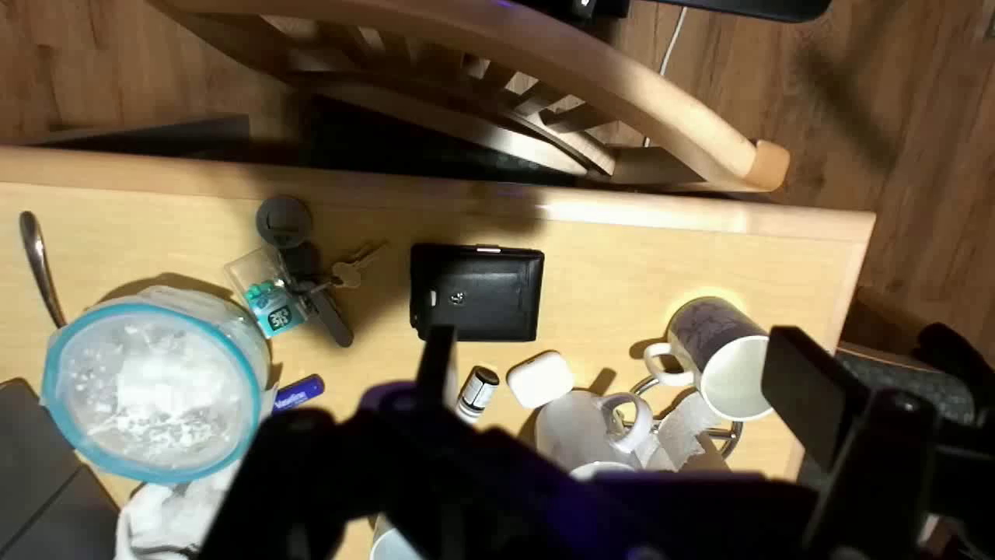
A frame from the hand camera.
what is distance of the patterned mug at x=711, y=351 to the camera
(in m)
Somewhere near 0.474 metres.
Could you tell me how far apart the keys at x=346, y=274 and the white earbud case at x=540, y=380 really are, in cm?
About 20.5 centimetres.
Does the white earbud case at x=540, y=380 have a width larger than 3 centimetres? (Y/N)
Y
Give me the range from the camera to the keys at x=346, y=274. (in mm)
Depth: 509 millimetres.
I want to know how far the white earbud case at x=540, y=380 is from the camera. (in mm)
Approximately 541 millimetres.
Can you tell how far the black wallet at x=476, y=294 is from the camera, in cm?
Around 50.5 centimetres.
